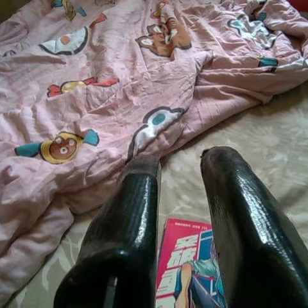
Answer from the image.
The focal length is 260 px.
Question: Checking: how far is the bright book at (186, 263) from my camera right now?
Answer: 29.4cm.

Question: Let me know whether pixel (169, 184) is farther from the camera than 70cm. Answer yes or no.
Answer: No.

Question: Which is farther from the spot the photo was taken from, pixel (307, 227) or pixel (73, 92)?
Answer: Pixel (73, 92).

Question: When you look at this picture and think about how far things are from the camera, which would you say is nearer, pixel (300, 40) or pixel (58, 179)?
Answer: Pixel (58, 179).

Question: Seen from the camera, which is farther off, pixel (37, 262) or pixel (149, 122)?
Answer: Pixel (149, 122).

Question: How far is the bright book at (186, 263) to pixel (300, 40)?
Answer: 62.3cm.

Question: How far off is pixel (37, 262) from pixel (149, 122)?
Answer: 23.3cm.

